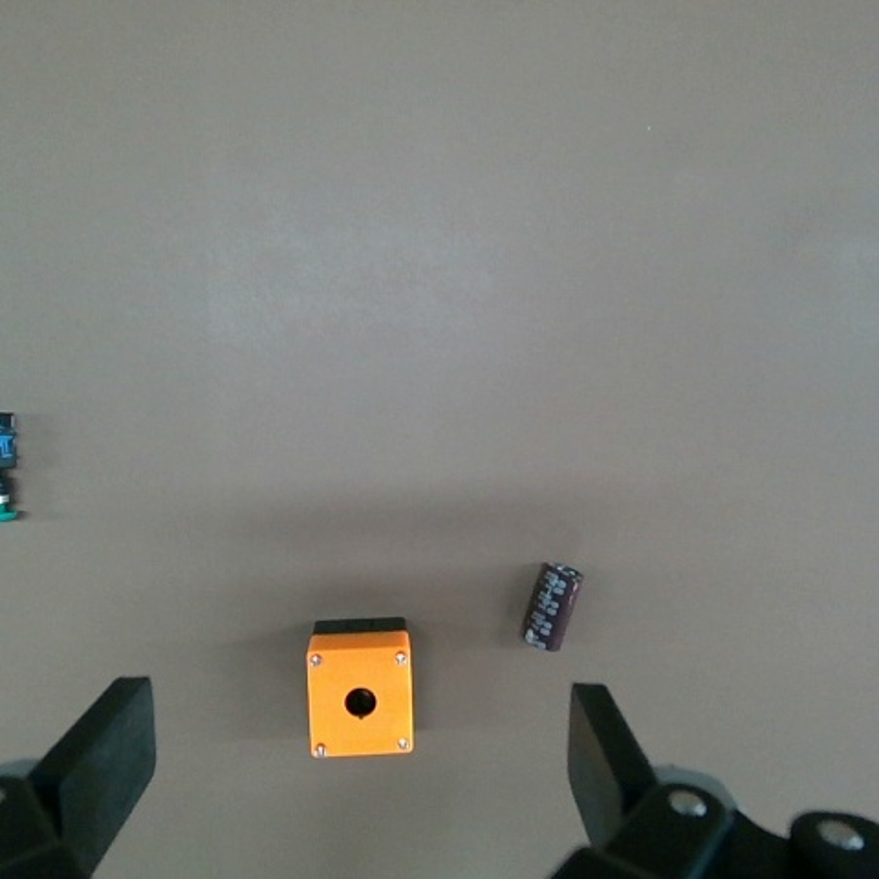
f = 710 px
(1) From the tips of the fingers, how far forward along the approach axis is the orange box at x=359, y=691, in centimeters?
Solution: Approximately 32.4 centimeters.
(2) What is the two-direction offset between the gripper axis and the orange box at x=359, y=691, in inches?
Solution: The alignment correction needed for the orange box at x=359, y=691 in gripper coordinates is 1.0 inches to the left and 6.1 inches down.
